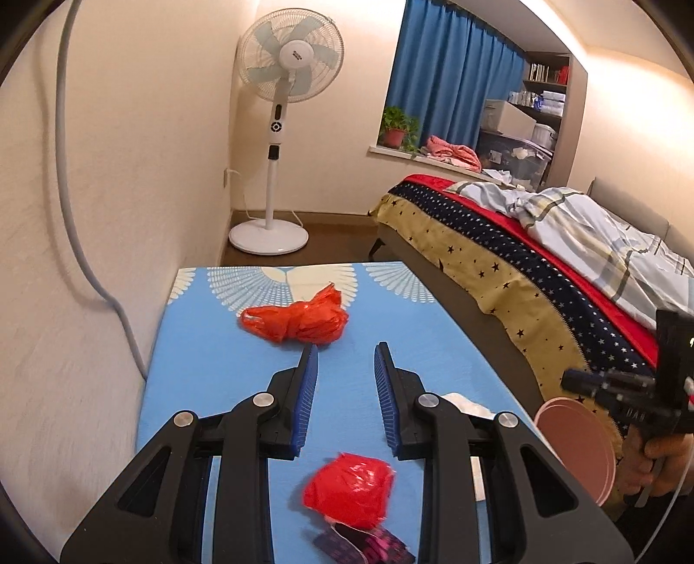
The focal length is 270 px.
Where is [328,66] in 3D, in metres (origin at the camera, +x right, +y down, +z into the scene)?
(-0.076, -0.888, 0.827)

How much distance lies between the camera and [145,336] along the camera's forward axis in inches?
9.91

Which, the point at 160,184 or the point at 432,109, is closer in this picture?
the point at 160,184

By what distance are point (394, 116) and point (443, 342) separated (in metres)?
1.607

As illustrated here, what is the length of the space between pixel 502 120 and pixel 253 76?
6.879 ft

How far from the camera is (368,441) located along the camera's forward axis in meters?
0.244

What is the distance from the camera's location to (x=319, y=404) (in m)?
0.273

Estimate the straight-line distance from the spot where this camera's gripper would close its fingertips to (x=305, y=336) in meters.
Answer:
0.210

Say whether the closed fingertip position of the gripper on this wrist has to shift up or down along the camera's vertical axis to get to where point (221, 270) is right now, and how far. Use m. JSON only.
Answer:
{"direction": "up", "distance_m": 0.056}

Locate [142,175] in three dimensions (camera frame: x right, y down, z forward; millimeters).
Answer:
(-240, -127, 225)

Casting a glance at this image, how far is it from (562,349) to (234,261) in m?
1.159

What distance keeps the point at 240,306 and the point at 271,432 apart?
0.339 m

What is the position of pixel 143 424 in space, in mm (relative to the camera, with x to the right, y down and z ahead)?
(-211, 145, 186)

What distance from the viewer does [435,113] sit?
186.1cm

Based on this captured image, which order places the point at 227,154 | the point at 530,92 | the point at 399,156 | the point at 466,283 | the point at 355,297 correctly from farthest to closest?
1. the point at 530,92
2. the point at 399,156
3. the point at 227,154
4. the point at 466,283
5. the point at 355,297

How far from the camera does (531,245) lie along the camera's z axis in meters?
0.526

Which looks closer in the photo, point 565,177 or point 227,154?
point 227,154

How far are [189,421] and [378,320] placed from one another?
0.362 m

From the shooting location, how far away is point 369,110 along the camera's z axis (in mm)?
1235

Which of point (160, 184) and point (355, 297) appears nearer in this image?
point (160, 184)

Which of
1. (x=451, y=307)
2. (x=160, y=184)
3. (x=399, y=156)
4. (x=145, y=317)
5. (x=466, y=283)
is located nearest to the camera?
(x=145, y=317)

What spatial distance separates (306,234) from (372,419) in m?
1.149

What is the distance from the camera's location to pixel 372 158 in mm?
1417

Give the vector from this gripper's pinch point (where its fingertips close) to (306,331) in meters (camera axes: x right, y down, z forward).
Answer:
(-0.051, 0.026, 0.197)

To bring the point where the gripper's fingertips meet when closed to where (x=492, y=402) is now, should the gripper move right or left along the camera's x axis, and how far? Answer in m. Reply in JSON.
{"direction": "right", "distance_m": 0.195}

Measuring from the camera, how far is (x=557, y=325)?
427 millimetres

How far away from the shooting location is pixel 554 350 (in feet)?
1.393
